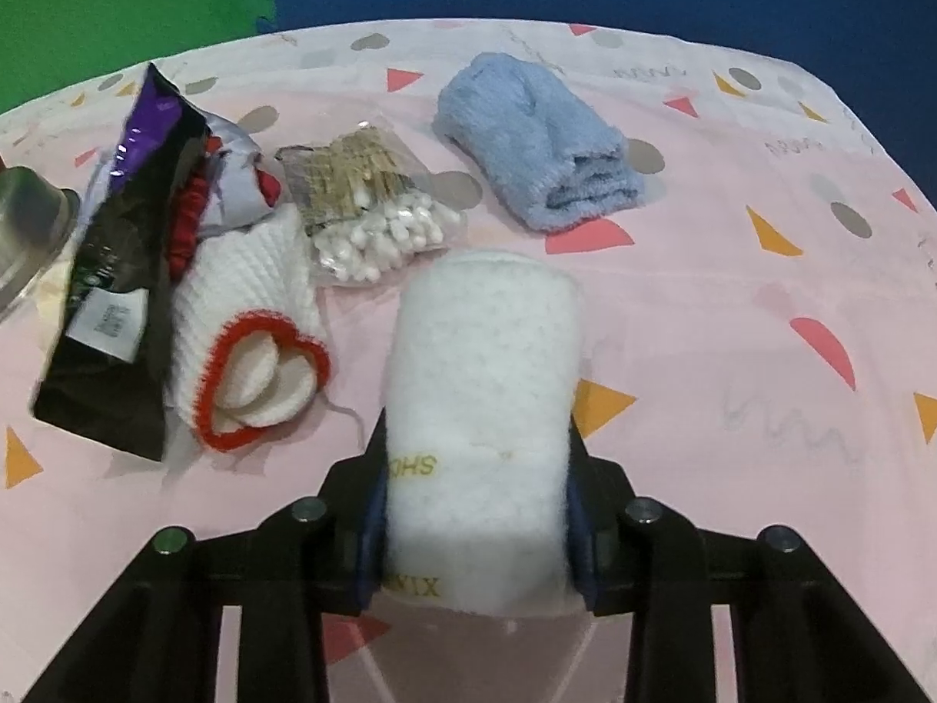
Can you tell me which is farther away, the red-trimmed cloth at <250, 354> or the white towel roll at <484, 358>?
red-trimmed cloth
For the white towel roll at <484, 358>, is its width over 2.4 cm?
yes
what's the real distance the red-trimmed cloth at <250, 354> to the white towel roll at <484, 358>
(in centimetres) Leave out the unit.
7
